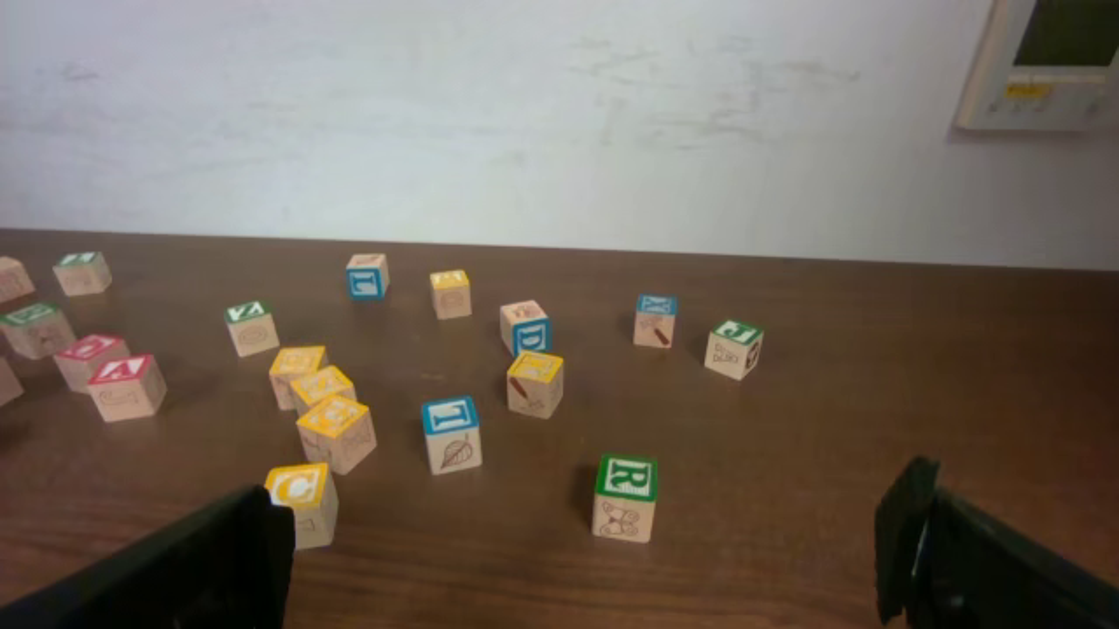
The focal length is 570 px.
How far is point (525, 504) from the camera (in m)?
0.315
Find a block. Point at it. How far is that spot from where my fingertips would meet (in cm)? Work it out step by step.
Where the fingertips would meet: at (553, 521), depth: about 9.5 cm
Block: at (626, 472), depth: about 29.5 cm
Ahead = object depth - fingertip depth = 29.5 - 9.5 = 20.0 cm
Right of the fingertips: about 3.8 cm
Down from the fingertips: about 4.8 cm
Distance = sqrt(ahead^2 + right^2 + down^2) = sqrt(20.0^2 + 3.8^2 + 4.8^2) = 20.9 cm
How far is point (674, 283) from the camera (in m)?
0.569
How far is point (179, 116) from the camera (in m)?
0.595
